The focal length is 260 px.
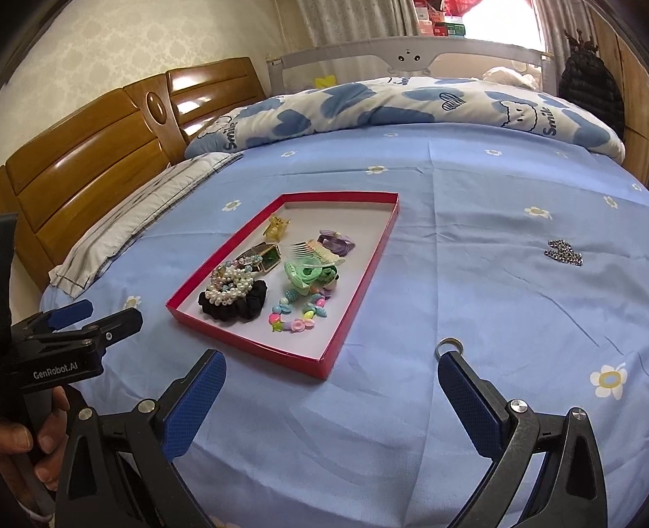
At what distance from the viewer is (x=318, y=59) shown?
1.31 meters

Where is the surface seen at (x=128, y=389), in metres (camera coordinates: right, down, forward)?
(-0.222, 0.136, 0.197)

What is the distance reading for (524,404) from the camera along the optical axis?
0.185 feet

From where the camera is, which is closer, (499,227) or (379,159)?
(499,227)

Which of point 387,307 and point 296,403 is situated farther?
point 387,307

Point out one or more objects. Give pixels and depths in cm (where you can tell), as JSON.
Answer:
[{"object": "metal ring", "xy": [450, 347]}, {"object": "shallow red tray", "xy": [366, 267]}, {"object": "grey bed rail", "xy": [407, 54]}, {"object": "bead bracelet", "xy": [297, 324]}, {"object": "green clip", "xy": [301, 275], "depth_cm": 25.8}, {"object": "black scrunchie", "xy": [249, 302], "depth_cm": 25.0}]

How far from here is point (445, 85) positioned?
0.74 m

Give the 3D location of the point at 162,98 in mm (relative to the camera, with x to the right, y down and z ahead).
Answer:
(-804, -836, 882)

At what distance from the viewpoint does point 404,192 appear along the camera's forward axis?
41.1 cm

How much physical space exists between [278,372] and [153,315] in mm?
215

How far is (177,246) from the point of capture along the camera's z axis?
441mm

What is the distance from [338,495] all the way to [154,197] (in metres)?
0.81

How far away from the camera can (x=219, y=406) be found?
17.8cm

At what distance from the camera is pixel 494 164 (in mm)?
454

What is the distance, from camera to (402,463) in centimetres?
12.0

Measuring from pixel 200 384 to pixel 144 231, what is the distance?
676 mm

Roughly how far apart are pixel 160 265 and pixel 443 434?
1.575ft

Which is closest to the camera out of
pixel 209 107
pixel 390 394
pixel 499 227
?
pixel 390 394
